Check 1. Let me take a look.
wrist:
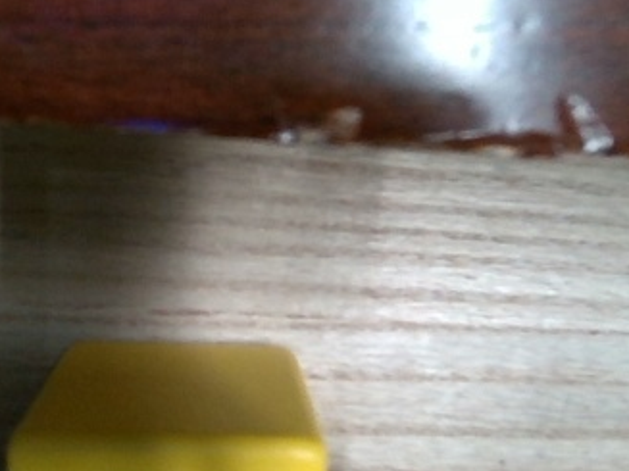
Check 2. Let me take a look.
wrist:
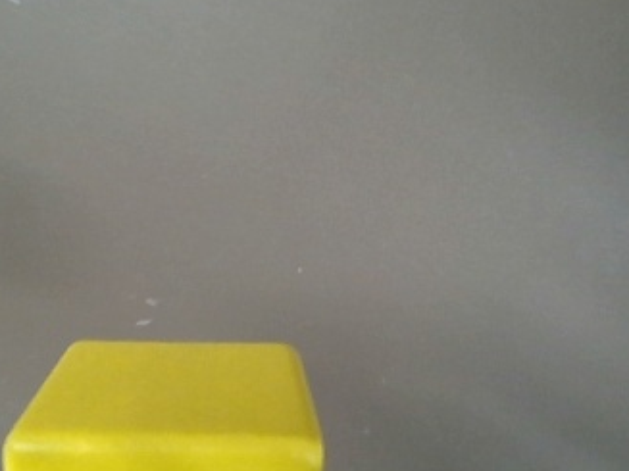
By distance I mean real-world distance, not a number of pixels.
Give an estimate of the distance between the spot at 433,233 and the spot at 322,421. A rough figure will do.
0.11 meters
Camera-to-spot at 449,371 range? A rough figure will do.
0.36 meters
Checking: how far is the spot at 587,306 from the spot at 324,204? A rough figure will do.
0.13 meters
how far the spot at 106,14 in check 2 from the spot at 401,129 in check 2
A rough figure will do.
0.14 meters
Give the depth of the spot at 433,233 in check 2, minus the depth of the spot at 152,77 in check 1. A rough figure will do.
0.29 meters
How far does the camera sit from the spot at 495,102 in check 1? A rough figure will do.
0.07 meters
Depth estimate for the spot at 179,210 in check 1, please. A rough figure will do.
0.15 meters
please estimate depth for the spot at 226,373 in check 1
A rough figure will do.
0.14 meters
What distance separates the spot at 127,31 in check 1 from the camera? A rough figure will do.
0.06 meters
